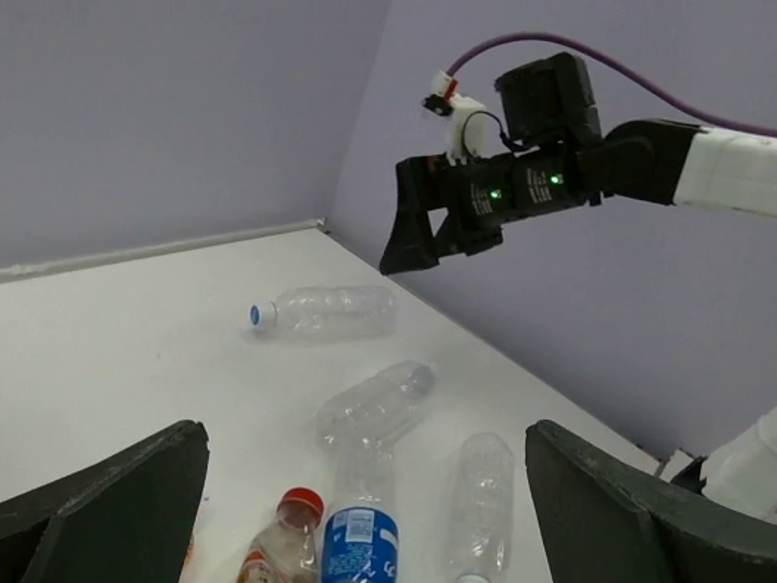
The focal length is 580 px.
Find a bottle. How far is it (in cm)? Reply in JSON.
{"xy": [483, 485], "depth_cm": 60.4}
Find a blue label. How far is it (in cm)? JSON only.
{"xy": [359, 552], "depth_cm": 45.8}
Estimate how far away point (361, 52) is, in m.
0.924
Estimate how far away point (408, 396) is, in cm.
73.5
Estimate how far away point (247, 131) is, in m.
0.851
